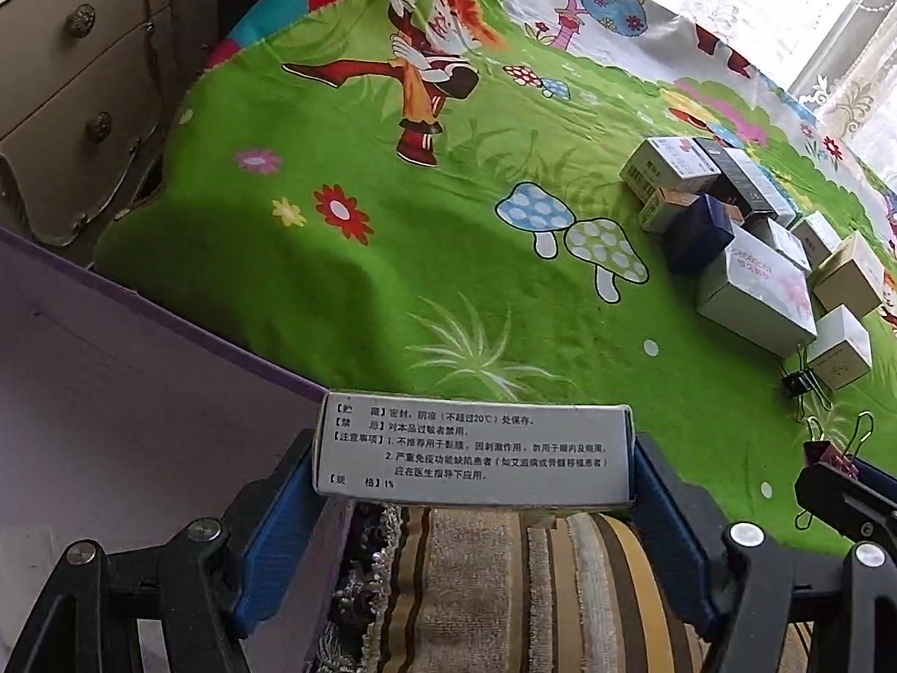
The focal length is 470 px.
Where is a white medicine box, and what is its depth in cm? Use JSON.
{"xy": [473, 455], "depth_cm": 9.9}
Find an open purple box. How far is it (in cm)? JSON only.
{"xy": [99, 362], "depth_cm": 24.1}
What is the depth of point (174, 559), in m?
0.061
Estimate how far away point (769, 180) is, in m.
0.355
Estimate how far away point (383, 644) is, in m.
0.125
